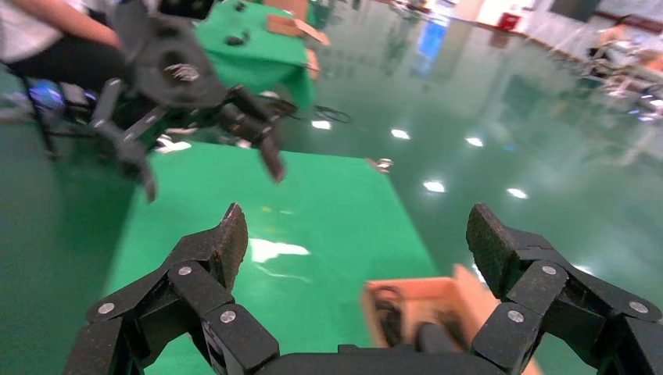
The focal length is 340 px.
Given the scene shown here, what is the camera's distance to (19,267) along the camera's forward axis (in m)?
1.12

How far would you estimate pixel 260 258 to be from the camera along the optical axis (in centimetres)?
64.1

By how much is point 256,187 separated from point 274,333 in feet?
1.19

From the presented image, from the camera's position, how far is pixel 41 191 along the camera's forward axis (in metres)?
1.39

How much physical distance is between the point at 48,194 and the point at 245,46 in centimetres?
111.8

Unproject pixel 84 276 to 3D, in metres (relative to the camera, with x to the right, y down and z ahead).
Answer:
(-0.865, 0.297, 1.169)

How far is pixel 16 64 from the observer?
3.869 feet

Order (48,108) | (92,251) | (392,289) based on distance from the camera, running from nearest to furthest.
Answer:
(392,289)
(92,251)
(48,108)

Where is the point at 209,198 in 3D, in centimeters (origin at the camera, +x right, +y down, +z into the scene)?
(-26.6, 1.4, 73.2)

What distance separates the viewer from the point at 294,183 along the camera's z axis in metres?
0.84

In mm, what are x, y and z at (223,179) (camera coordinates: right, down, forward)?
(-257, -28, 791)

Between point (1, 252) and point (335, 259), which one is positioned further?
point (1, 252)

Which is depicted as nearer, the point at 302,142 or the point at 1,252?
the point at 1,252

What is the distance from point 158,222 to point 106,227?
35.16 inches

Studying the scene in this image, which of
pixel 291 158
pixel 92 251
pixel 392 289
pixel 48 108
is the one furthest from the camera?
pixel 48 108

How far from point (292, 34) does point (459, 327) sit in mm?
2006

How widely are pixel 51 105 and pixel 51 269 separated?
3.476 feet

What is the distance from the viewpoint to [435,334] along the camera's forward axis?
555 millimetres

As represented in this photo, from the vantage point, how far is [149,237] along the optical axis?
61.3 cm

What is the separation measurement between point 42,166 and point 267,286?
150.9 centimetres

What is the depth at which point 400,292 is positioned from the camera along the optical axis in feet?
2.01

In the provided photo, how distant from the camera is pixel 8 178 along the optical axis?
1.40 meters
